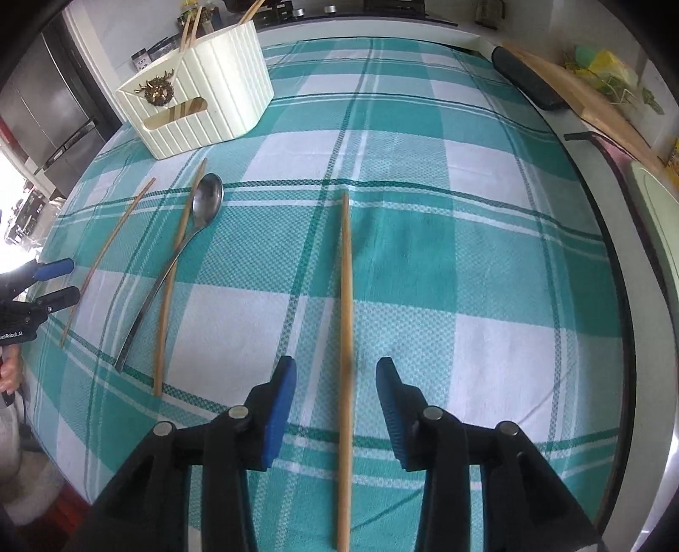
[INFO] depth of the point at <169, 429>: 6.4 centimetres
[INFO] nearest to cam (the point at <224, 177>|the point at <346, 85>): the point at <224, 177>
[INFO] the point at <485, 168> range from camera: 18.4 centimetres
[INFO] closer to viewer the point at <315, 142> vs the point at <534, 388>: the point at <534, 388>
